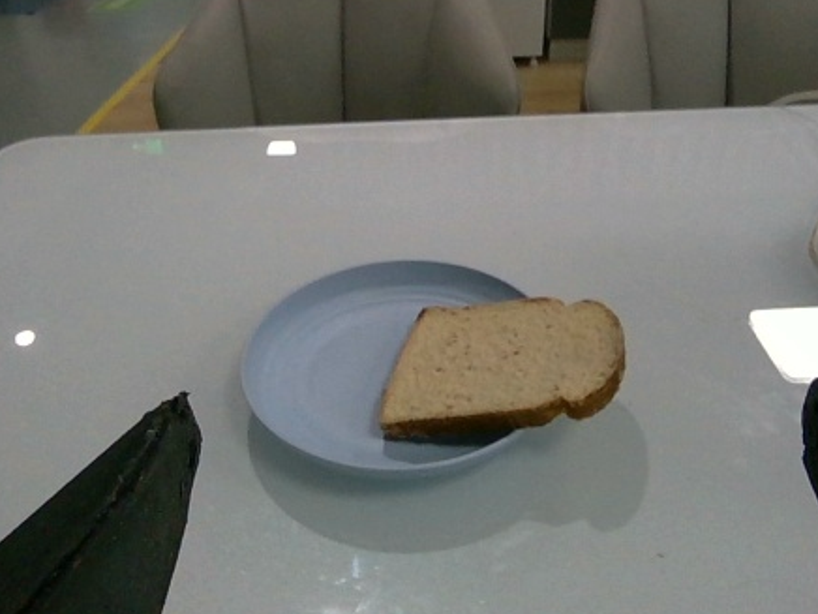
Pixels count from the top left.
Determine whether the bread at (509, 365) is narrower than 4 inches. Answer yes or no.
no
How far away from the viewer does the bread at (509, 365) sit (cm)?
43.1 centimetres
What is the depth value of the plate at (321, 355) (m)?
0.501 metres
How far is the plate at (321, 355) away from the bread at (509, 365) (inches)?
5.4 inches
